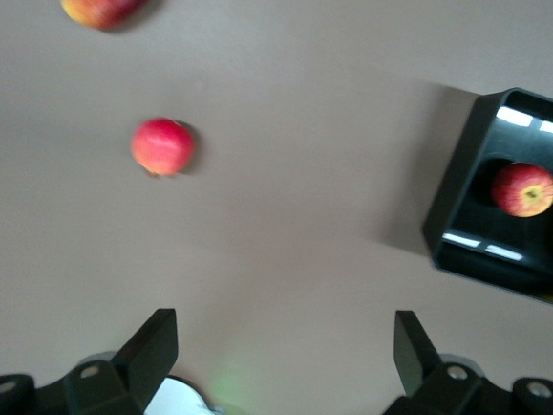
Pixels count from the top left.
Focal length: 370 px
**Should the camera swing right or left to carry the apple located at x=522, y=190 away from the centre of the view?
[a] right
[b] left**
[b] left

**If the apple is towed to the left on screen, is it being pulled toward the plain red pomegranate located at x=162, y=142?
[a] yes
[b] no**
[a] yes

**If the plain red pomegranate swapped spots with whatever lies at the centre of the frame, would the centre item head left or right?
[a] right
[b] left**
[b] left

